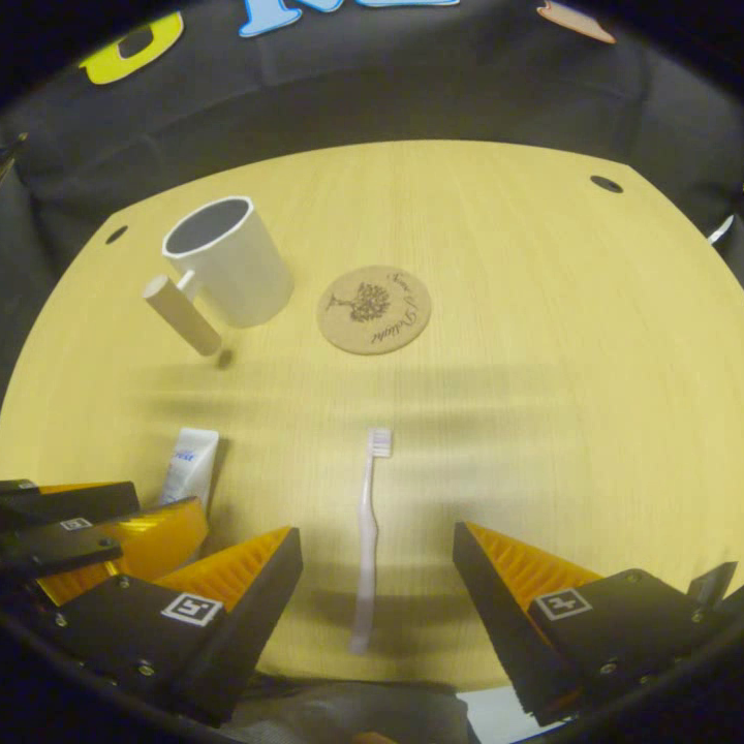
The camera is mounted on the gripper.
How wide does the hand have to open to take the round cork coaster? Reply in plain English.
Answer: Maybe 91 millimeters.
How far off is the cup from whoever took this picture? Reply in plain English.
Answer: Somewhere near 187 millimeters.
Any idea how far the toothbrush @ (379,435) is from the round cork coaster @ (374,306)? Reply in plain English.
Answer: It comes to 118 millimeters.
